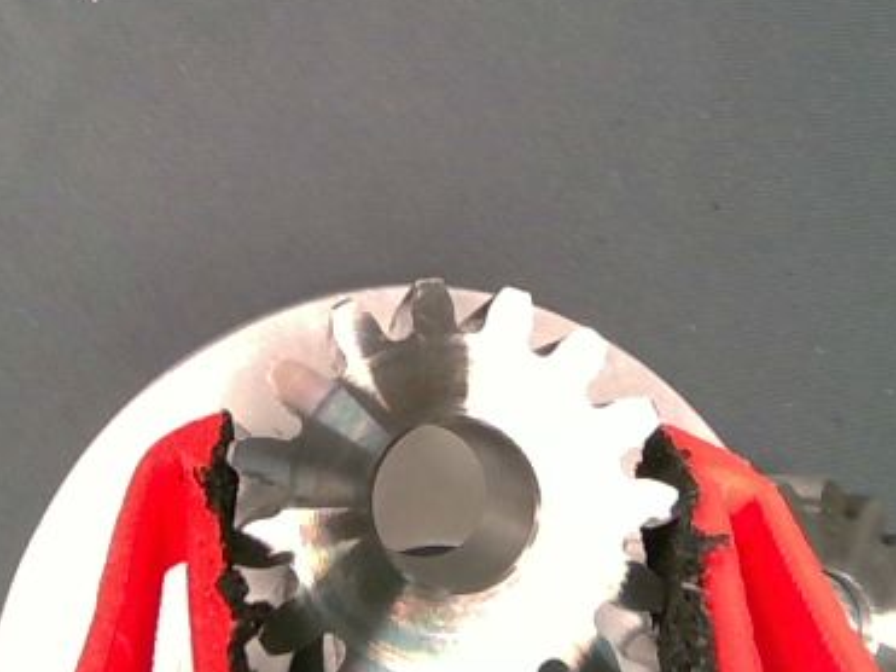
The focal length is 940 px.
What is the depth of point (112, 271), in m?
0.158
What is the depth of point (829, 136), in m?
0.193
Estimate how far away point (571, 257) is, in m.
0.176
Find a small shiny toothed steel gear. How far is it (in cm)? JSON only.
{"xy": [455, 607], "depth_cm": 8.3}
